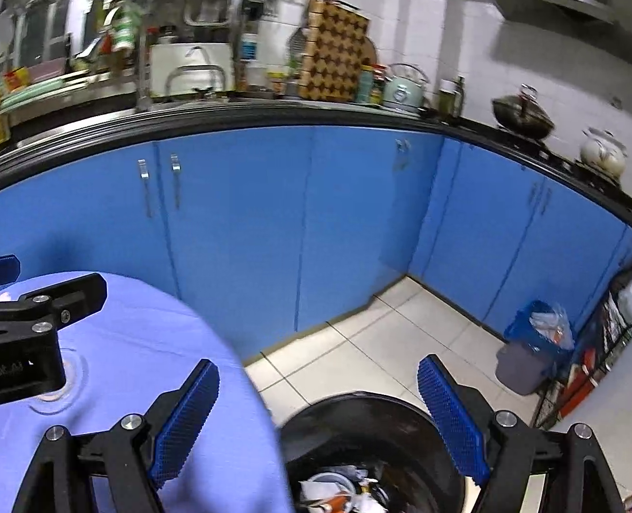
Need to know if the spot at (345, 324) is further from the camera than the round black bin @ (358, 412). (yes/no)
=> Yes.
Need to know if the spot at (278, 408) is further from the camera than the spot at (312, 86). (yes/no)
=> No.
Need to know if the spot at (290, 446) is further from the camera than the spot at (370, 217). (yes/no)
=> No.
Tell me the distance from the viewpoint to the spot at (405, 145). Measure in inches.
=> It's 35.0 inches away.
